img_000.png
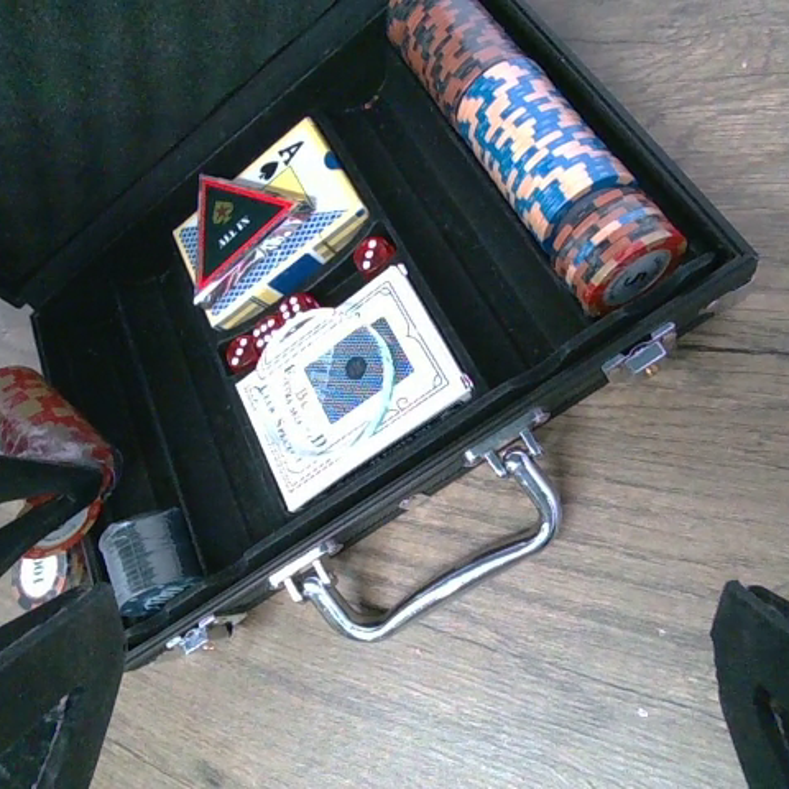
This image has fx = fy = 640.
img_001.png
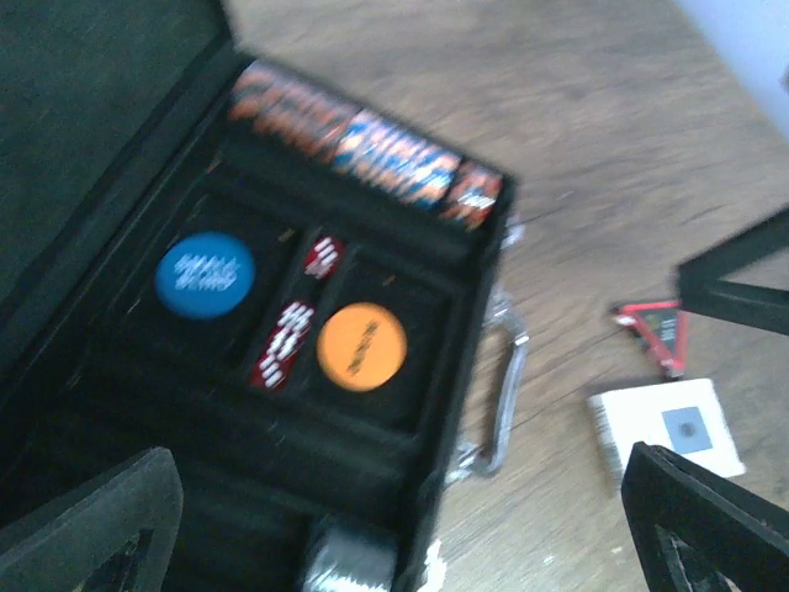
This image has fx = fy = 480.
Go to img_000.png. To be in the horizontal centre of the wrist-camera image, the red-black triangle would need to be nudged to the right.
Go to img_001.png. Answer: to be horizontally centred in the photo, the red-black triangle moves left.
